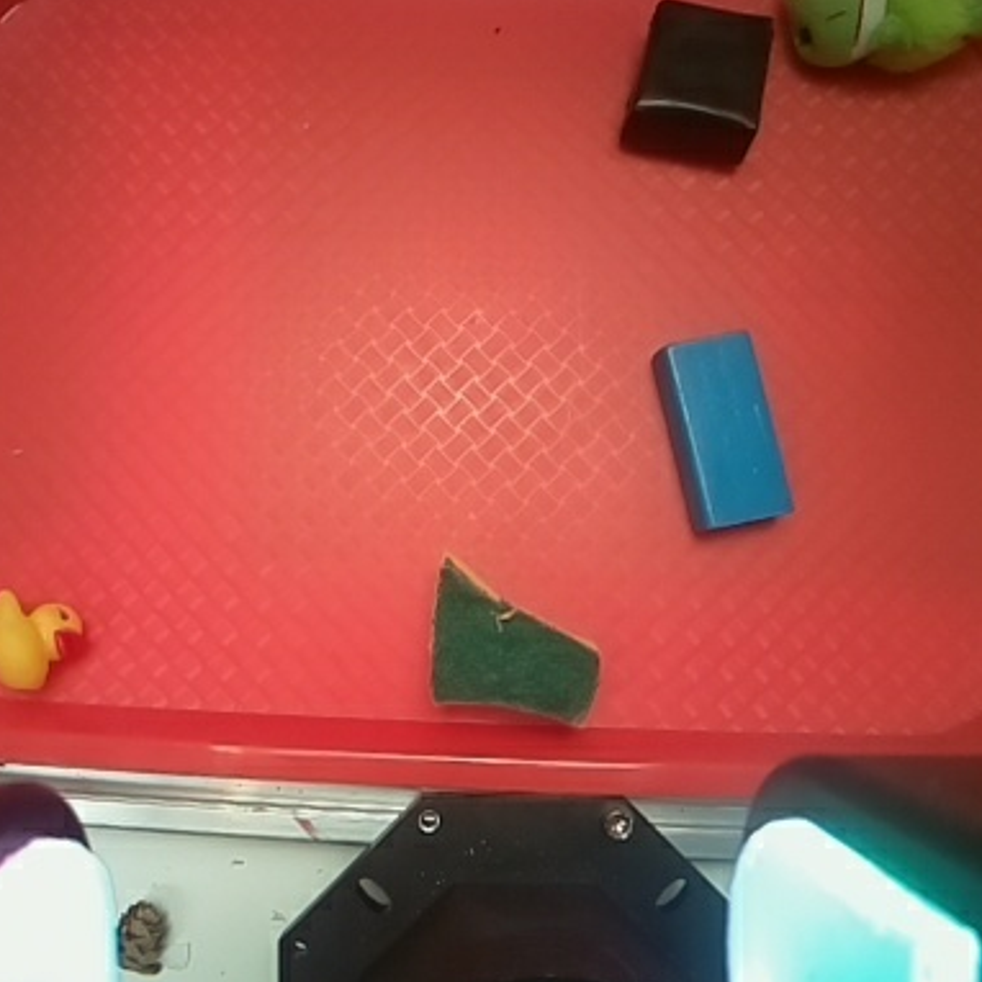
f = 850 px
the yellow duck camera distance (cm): 27.1
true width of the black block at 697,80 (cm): 4.4
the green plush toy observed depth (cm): 28.6
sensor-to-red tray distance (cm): 26.8
